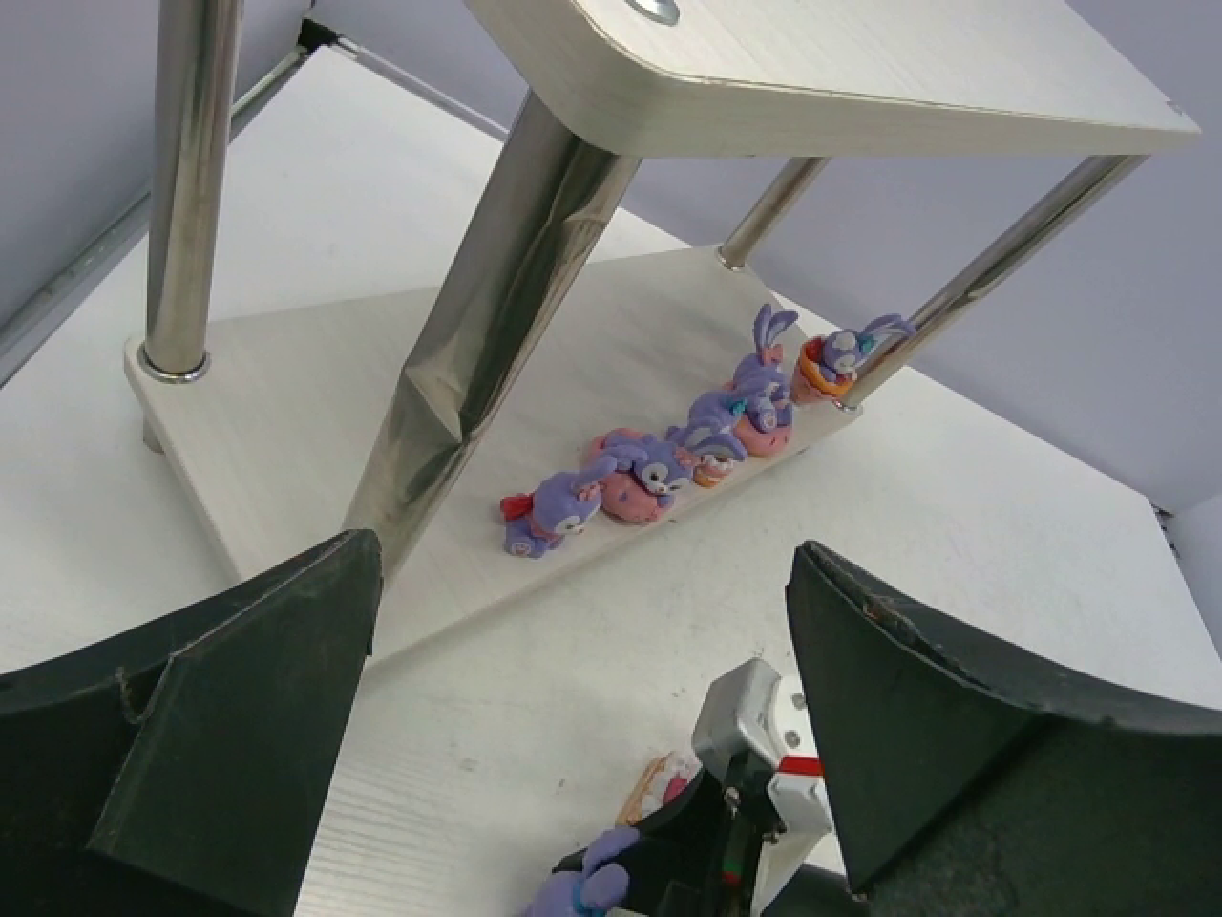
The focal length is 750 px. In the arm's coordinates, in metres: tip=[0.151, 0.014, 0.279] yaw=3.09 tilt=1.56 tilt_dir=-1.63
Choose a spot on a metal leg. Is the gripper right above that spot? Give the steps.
Metal leg: pixel (554, 191)
Where the gripper would land: (324, 830)
Error right in the image ~ -0.028 m (as if seen from straight overhead; perspective puts the point's pixel right of the landing spot)
Error up in the image ~ 0.049 m
Image right, in the arm's axes = (cos(yaw), sin(yaw)) = (cos(3.09), sin(3.09)) = (-0.999, 0.052)
Image up, in the arm's axes = (-sin(yaw), cos(yaw)) = (-0.052, -0.999)
Move = error right * image right + error up * image up = -0.028 * (-0.999, 0.052) + 0.049 * (-0.052, -0.999) = (0.025, -0.050) m
Target = tip + move = (0.151, 0.014) + (0.025, -0.050) = (0.176, -0.036) m
Distance to move = sqrt(0.025**2 + (-0.050)**2) = 0.056 m
Lined up (within 0.02 m)? 0.056 >= 0.02, so no
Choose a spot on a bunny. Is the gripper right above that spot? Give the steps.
Bunny: pixel (541, 516)
Where the gripper would land: (324, 830)
Error right in the image ~ 0.055 m
Error up in the image ~ 0.129 m
Image right, in the arm's axes = (cos(yaw), sin(yaw)) = (cos(3.09), sin(3.09)) = (-0.999, 0.052)
Image up, in the arm's axes = (-sin(yaw), cos(yaw)) = (-0.052, -0.999)
Move = error right * image right + error up * image up = 0.055 * (-0.999, 0.052) + 0.129 * (-0.052, -0.999) = (-0.062, -0.126) m
Target = tip + move = (0.151, 0.014) + (-0.062, -0.126) = (0.089, -0.112) m
Distance to move = sqrt((-0.062)**2 + (-0.126)**2) = 0.140 m
Lined up (within 0.02 m)? 0.140 >= 0.02, so no
